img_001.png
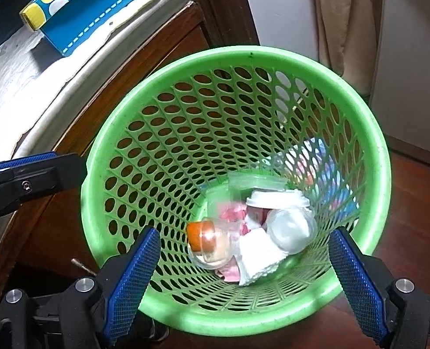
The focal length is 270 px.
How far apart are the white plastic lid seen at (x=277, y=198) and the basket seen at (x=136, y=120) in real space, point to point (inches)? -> 8.5 in
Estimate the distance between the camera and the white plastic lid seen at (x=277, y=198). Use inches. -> 14.6 in
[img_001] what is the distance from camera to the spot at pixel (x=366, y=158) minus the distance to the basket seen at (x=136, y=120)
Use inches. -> -3.4 in
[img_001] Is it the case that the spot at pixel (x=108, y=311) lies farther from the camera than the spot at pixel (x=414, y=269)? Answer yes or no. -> no
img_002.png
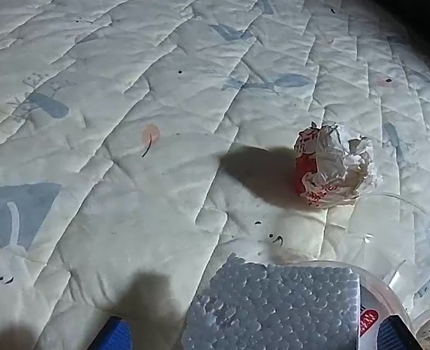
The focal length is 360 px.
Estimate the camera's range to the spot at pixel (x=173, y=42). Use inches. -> 12.8 in
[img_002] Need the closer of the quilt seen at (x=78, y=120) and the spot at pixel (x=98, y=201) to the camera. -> the spot at pixel (x=98, y=201)
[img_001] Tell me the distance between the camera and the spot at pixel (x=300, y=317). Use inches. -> 6.0 in
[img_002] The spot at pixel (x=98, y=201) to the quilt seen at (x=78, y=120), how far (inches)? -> 2.8 in
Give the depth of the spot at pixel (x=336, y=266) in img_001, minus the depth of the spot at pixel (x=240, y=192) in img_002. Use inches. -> -4.9 in
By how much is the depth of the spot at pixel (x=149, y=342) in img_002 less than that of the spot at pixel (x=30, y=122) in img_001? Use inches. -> 3.4 in
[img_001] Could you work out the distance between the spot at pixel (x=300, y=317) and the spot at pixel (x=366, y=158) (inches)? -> 5.3 in
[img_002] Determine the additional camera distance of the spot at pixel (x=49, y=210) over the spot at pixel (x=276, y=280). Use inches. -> 2.4 in
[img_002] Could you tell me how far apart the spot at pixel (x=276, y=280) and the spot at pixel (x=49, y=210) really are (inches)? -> 5.2 in
